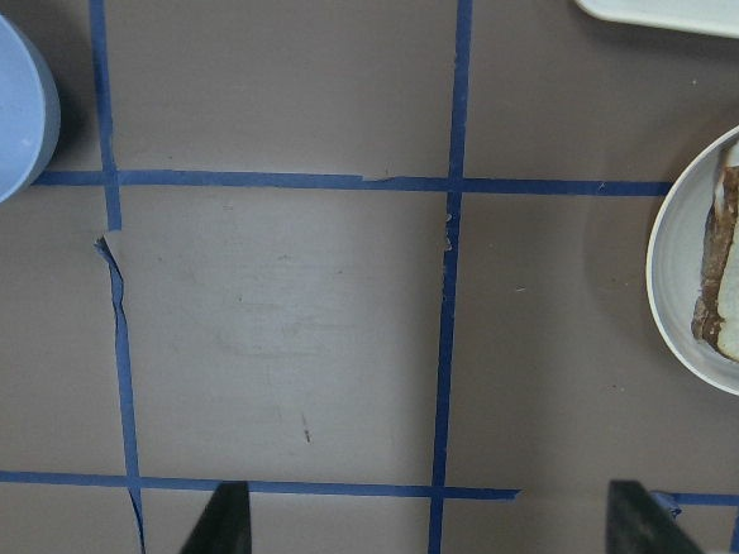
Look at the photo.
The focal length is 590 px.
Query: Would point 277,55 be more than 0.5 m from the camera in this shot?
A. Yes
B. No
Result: B. No
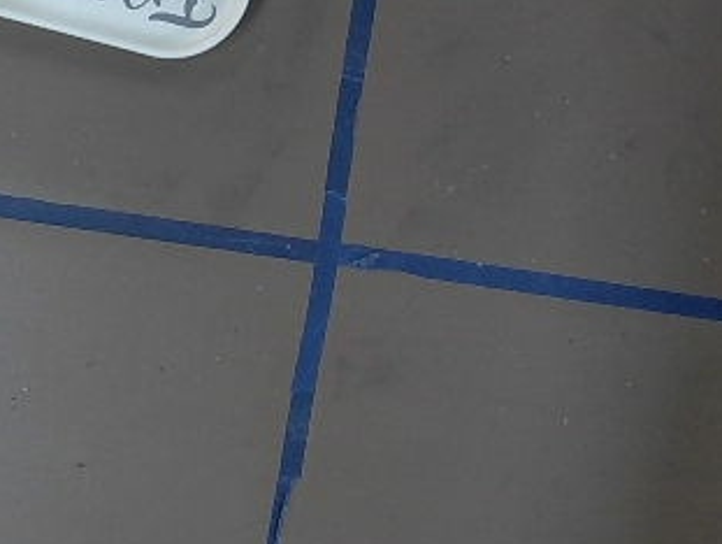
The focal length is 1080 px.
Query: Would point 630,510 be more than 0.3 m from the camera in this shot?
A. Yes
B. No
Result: A. Yes
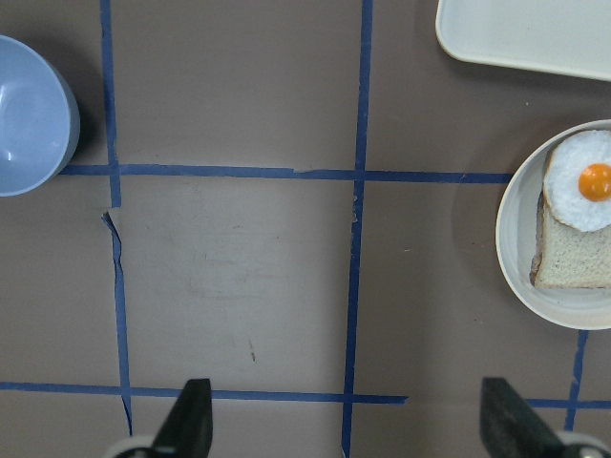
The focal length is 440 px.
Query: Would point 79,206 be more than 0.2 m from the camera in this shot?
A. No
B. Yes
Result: B. Yes
